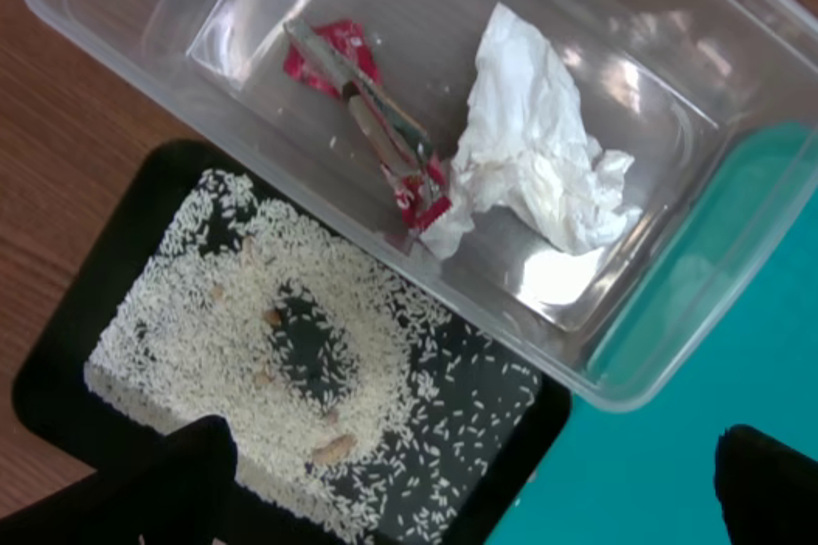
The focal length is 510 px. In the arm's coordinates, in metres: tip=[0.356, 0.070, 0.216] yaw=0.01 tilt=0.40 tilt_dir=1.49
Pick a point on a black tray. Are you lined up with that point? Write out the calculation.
Black tray: pixel (64, 413)
Going straight down, the gripper lands at: (462, 301)
Error right in the image ~ -0.233 m
Error up in the image ~ -0.067 m
Image right, in the arm's axes = (cos(yaw), sin(yaw)) = (cos(0.01), sin(0.01)) = (1.000, 0.010)
Image up, in the arm's axes = (-sin(yaw), cos(yaw)) = (-0.010, 1.000)
Move = error right * image right + error up * image up = -0.233 * (1.000, 0.010) + (-0.067) * (-0.010, 1.000) = (-0.232, -0.069) m
New position = tip + move = (0.356, 0.070) + (-0.232, -0.069) = (0.124, 0.001) m
Distance to move = sqrt((-0.232)**2 + (-0.069)**2) = 0.242 m
Lined up (within 0.02 m)? 0.242 >= 0.02, so no
